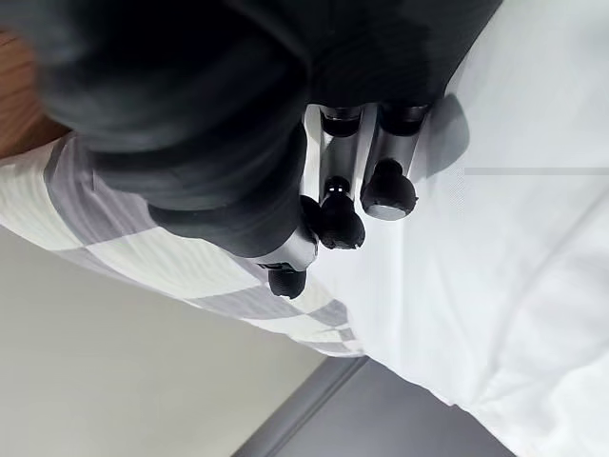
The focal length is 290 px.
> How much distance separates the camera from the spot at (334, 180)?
5.1 in.
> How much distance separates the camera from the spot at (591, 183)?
4.0 in.
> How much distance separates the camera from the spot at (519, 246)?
5.1 in.
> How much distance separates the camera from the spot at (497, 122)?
4.2 in.
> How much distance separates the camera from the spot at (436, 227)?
6.0 in.
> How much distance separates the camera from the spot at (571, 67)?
3.2 in.
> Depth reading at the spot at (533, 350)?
6.3 in.
